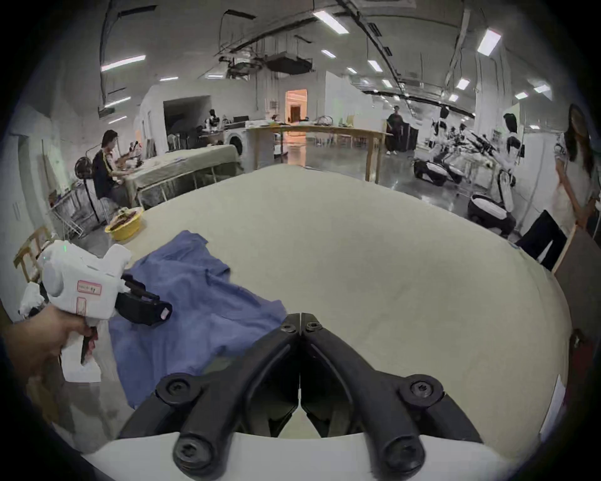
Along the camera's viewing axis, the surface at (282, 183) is 0.85 metres out.
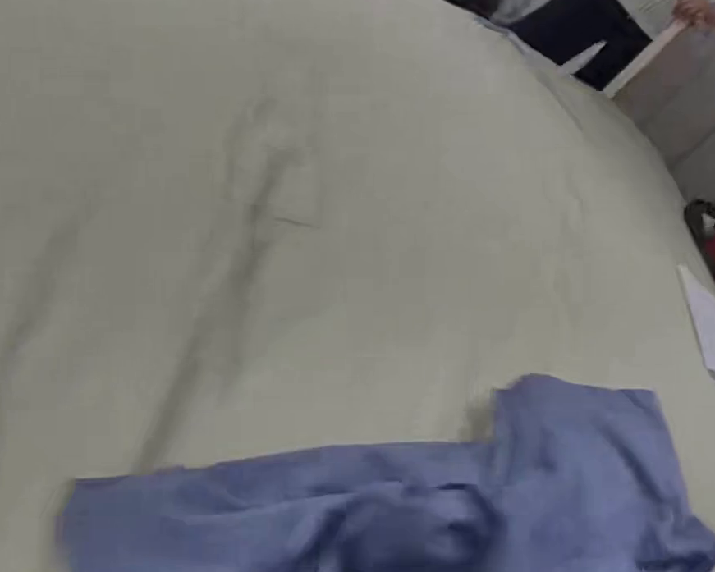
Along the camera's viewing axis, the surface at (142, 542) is 0.15 metres out.
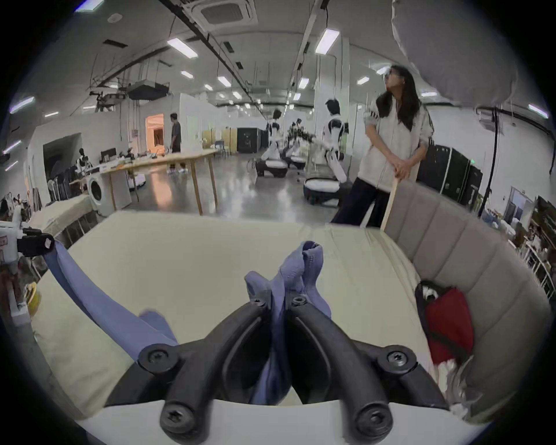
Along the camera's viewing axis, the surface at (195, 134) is 5.76 metres out.
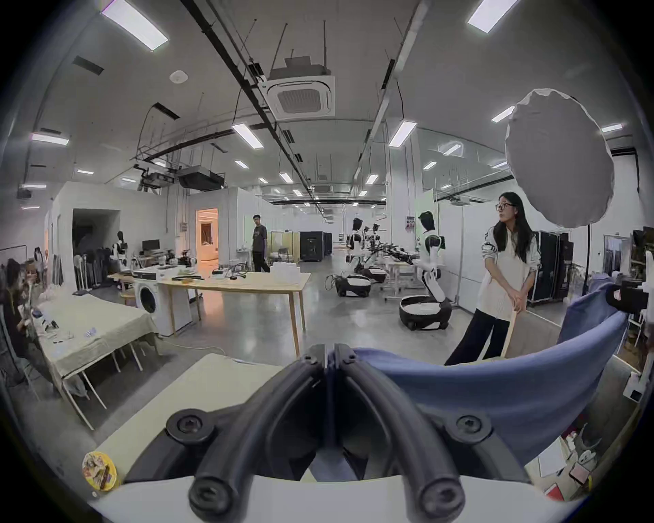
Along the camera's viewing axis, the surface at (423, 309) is 2.27 metres out.
